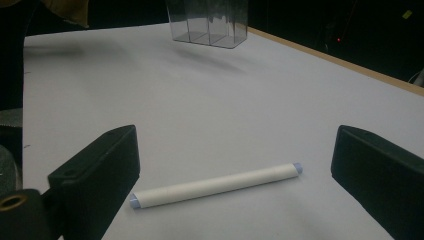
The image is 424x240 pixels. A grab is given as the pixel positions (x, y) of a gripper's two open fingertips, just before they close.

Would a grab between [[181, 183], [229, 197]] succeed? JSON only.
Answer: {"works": false, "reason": "slips"}

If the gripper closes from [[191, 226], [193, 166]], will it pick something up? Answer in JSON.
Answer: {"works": true}

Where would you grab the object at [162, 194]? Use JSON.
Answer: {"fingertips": [[217, 171], [228, 204]]}

